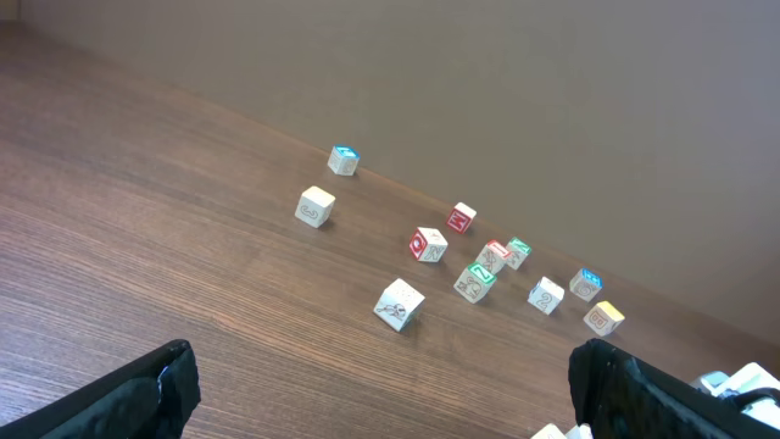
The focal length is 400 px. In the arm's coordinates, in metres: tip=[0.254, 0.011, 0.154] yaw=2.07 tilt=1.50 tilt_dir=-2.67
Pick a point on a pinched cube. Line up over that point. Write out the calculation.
Pinched cube: at (429, 243)
Where the gripper would land: below the picture
Gap right in the picture: about 0.107 m
Gap up in the picture: about 0.312 m
Picture right, in the arm's axes = (cos(yaw), sin(yaw)) = (cos(2.07), sin(2.07)) = (-0.479, 0.878)
Picture up, in the arm's axes = (-sin(yaw), cos(yaw)) = (-0.878, -0.479)
Move = gap right * picture right + gap up * picture up = 0.107 * (-0.479, 0.878) + 0.312 * (-0.878, -0.479) = (-0.325, -0.056) m
New position = tip + move = (0.254, 0.011) + (-0.325, -0.056) = (-0.071, -0.045) m
Length of the move = sqrt((-0.325)^2 + (-0.056)^2) = 0.330 m
Lined up before moving (within 0.02 m)? 0.330 >= 0.02, so no
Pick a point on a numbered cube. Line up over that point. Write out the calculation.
Numbered cube: at (399, 304)
Where the gripper would land: below the picture
Gap right in the picture: about 0.069 m
Gap up in the picture: about 0.196 m
Picture right, in the arm's axes = (cos(yaw), sin(yaw)) = (cos(2.07), sin(2.07)) = (-0.479, 0.878)
Picture up, in the arm's axes = (-sin(yaw), cos(yaw)) = (-0.878, -0.479)
Move = gap right * picture right + gap up * picture up = 0.069 * (-0.479, 0.878) + 0.196 * (-0.878, -0.479) = (-0.205, -0.033) m
New position = tip + move = (0.254, 0.011) + (-0.205, -0.033) = (0.049, -0.022) m
Length of the move = sqrt((-0.205)^2 + (-0.033)^2) = 0.208 m
Lined up before moving (within 0.02 m)? 0.208 >= 0.02, so no
